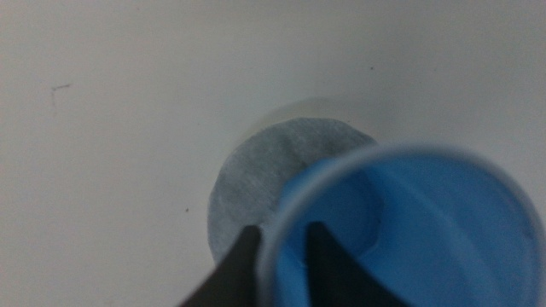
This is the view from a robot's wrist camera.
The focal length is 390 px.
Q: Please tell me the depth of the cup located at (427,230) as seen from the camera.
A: Roughly 17.5 centimeters from the viewpoint.
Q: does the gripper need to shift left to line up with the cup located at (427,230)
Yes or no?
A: No.
